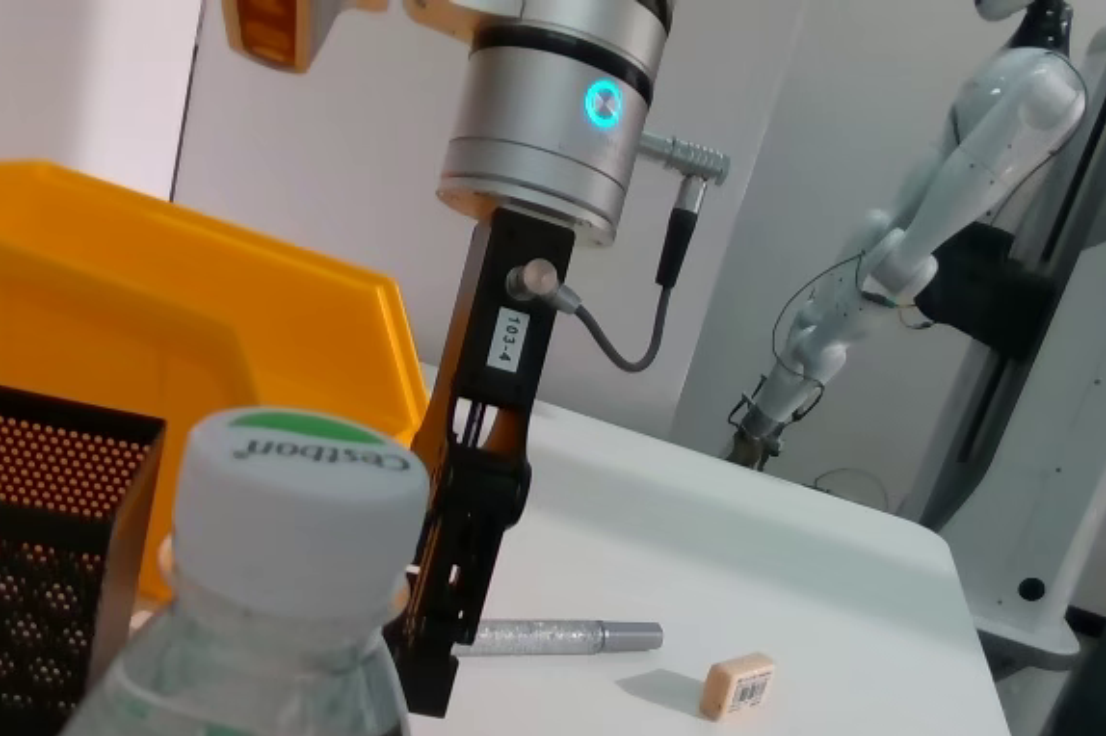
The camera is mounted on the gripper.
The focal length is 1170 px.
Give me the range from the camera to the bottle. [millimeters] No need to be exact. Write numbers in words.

One hundred fifty-three millimetres.

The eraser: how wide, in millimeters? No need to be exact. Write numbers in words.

Thirty-two millimetres.

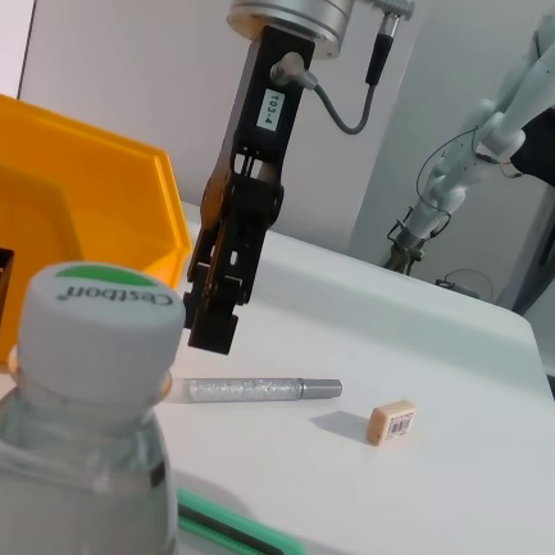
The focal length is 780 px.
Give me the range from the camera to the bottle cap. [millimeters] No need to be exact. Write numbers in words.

One hundred forty-six millimetres.

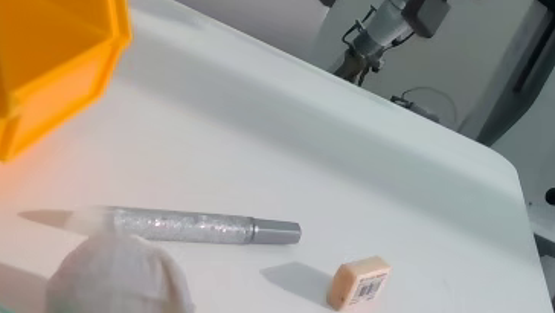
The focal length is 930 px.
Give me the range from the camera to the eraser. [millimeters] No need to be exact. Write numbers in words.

Four hundred sixty-three millimetres.

